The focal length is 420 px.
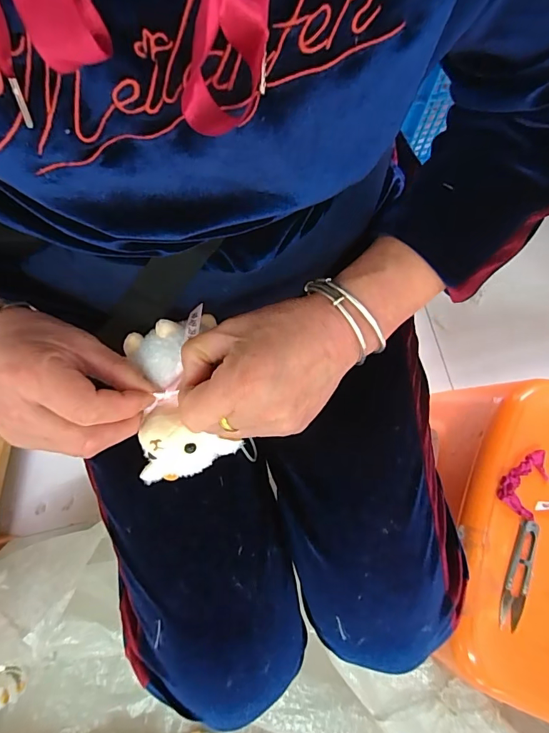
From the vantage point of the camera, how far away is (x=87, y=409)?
0.24 metres

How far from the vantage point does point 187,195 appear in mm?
245

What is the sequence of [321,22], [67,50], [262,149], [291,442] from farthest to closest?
[291,442] > [262,149] > [321,22] > [67,50]

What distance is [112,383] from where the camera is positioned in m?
0.27

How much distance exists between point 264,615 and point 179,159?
287mm

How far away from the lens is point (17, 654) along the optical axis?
475mm

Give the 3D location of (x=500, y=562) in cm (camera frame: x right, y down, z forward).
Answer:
(22.4, 19.4, 41.0)

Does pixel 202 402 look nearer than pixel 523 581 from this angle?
Yes

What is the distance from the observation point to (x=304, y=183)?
10.26 inches

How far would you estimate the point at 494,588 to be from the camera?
1.328ft

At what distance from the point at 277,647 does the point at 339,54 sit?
34.2 cm

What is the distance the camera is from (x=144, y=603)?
0.957ft

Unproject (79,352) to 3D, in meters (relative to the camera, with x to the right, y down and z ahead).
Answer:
(-0.124, -0.009, 0.267)

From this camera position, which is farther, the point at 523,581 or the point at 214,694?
the point at 523,581

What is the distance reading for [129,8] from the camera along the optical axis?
0.16 meters

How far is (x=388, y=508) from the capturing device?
293mm

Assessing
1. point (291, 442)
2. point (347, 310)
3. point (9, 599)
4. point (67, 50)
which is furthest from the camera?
point (9, 599)

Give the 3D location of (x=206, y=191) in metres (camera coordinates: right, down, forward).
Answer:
(-0.040, -0.103, 0.246)

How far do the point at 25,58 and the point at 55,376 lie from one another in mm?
148

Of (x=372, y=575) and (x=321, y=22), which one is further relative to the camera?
(x=372, y=575)

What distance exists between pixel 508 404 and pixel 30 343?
0.46 meters

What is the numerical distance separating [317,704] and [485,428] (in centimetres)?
40.8

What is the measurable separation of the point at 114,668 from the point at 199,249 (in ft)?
2.35
